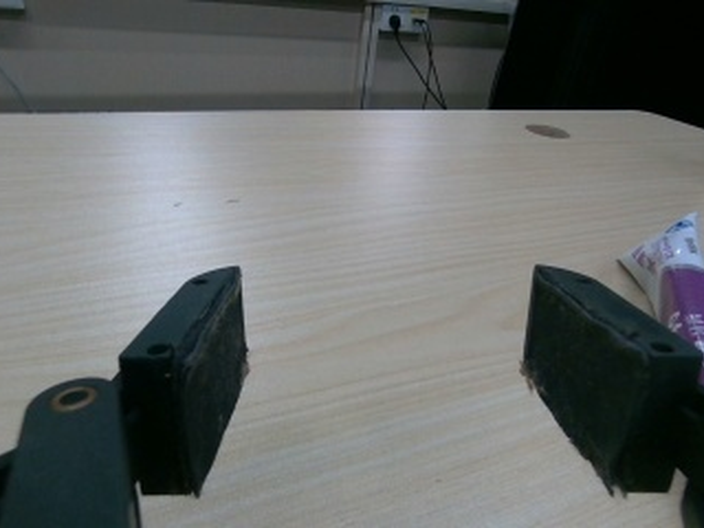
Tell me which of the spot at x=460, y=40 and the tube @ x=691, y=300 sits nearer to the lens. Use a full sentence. For the spot at x=460, y=40 versus the tube @ x=691, y=300, closer to the camera is the tube @ x=691, y=300.
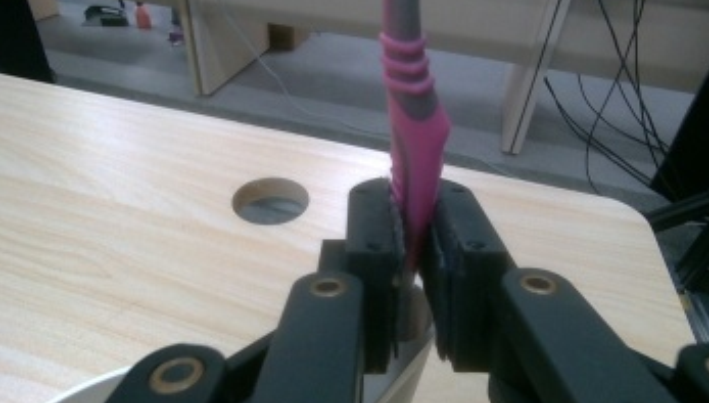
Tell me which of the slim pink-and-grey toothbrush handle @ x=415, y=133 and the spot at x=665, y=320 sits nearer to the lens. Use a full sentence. For the slim pink-and-grey toothbrush handle @ x=415, y=133 versus the spot at x=665, y=320, closer to the camera is the slim pink-and-grey toothbrush handle @ x=415, y=133.
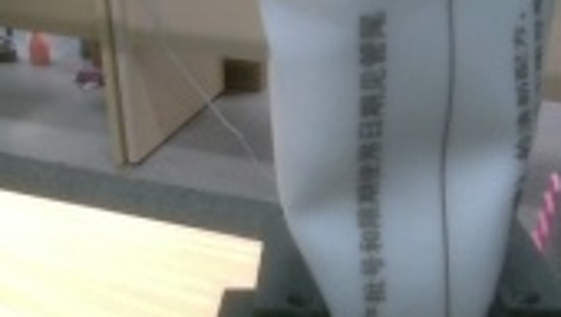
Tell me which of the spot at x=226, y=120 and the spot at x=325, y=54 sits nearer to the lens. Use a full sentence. For the spot at x=226, y=120 versus the spot at x=325, y=54, closer to the camera is the spot at x=325, y=54.
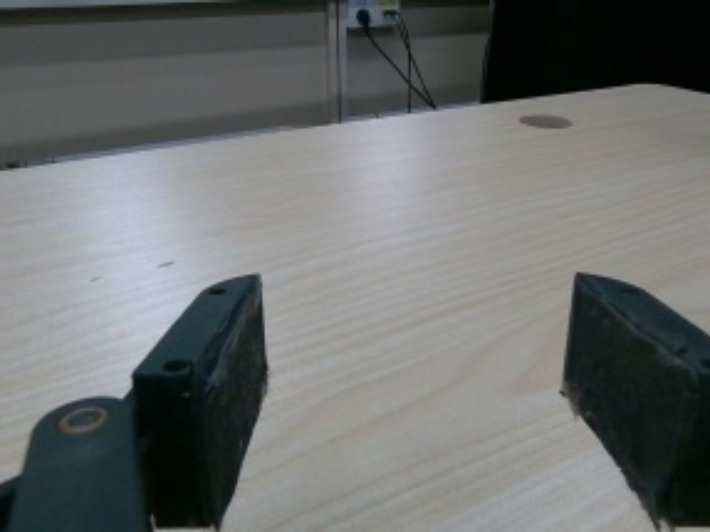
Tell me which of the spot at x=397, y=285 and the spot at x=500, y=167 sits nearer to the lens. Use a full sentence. For the spot at x=397, y=285 versus the spot at x=500, y=167, closer to the camera is the spot at x=397, y=285.
